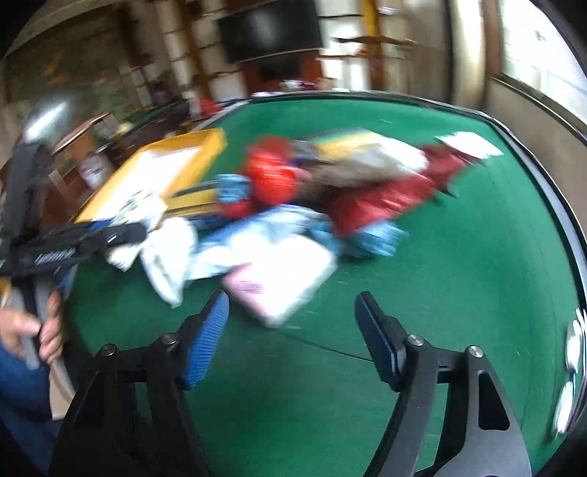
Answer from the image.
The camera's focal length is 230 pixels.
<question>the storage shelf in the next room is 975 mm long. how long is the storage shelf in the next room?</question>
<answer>975 mm</answer>
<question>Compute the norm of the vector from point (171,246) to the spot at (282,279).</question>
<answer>Around 11.4 cm, point to point.</answer>
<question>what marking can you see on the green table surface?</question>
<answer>a thin dark line across it</answer>
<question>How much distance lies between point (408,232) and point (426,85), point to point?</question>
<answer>The distance is about 235.7 cm.</answer>
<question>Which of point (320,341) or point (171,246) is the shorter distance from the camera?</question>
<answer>Should be point (320,341).</answer>
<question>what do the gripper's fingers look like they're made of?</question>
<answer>they look like black plastic with some metal screws.</answer>
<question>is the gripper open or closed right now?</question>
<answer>it's open, with its two fingers spread apart.</answer>
